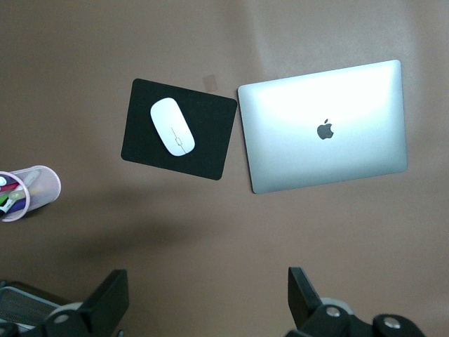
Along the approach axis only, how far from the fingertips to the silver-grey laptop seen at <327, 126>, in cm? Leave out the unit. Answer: 36.1
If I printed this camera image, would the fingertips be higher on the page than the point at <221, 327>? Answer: yes
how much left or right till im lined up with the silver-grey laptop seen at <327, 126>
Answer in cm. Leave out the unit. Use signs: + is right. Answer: +20.1
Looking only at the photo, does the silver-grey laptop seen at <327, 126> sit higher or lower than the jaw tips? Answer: higher
